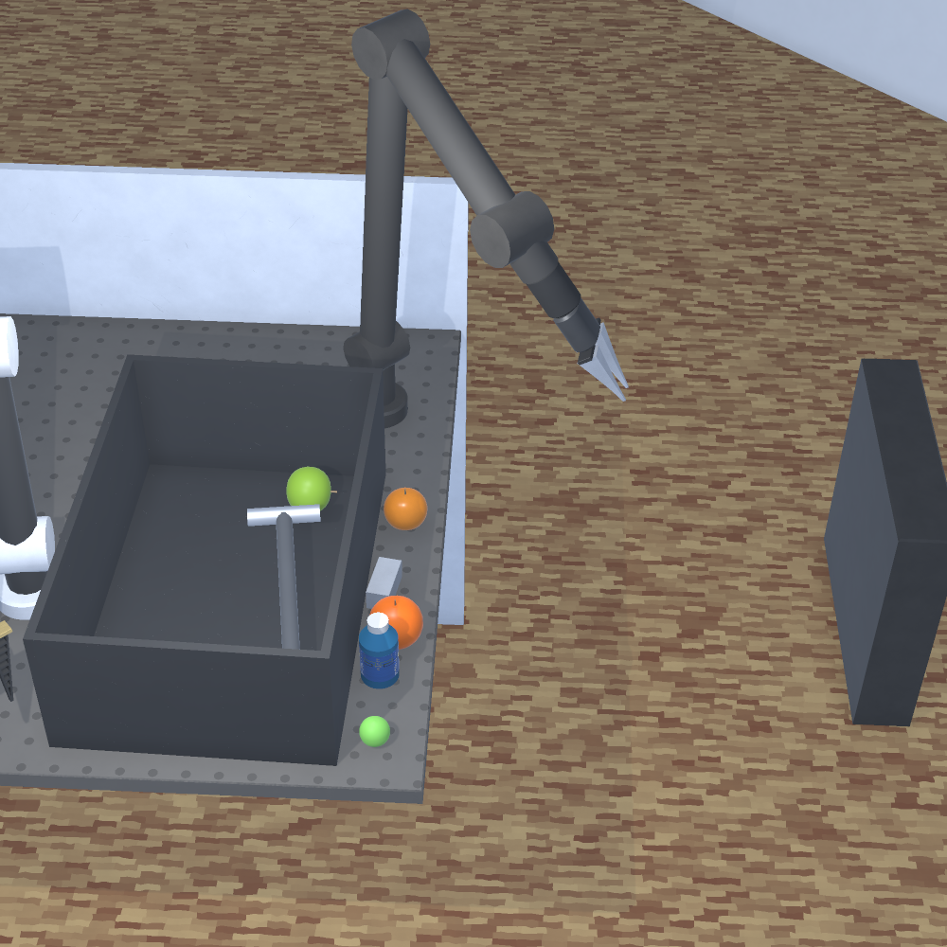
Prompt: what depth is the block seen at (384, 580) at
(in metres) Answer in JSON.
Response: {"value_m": 2.54}

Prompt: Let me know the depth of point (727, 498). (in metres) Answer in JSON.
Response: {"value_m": 3.88}

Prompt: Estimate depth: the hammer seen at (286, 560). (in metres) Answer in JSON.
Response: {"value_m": 2.50}

